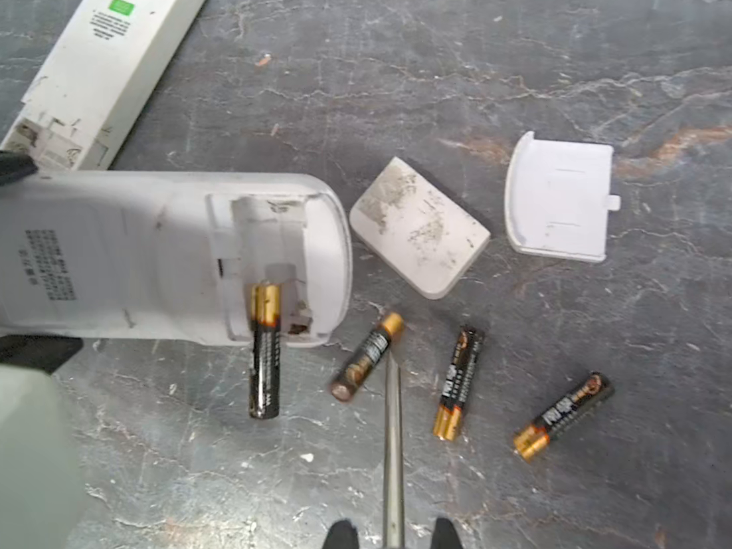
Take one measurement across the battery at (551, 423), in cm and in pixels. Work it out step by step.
True size ≈ 4.3 cm
Edge pixels: (516, 451), (608, 378)
Apparent size = √((608 - 516)² + (451 - 378)²) = 117 px
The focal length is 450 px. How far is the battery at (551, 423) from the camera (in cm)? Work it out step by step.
Depth = focal length · true size / apparent size = 450 · 4.3 / 117 = 16.5 cm
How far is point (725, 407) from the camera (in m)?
0.169
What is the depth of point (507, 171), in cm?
20.2
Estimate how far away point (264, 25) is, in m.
0.240
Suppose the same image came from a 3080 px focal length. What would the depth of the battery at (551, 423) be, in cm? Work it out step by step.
Depth = focal length · true size / apparent size = 3080 · 4.3 / 117 = 113.2 cm
